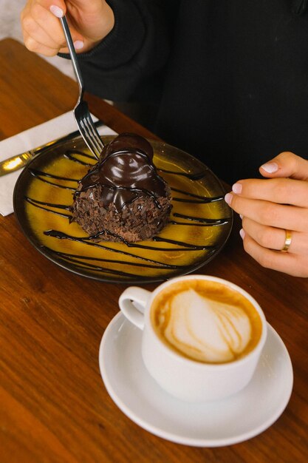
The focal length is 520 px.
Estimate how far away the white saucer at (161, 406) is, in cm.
59.3
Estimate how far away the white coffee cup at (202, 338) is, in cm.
57.2
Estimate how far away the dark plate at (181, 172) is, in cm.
86.2
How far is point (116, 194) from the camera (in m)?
0.835
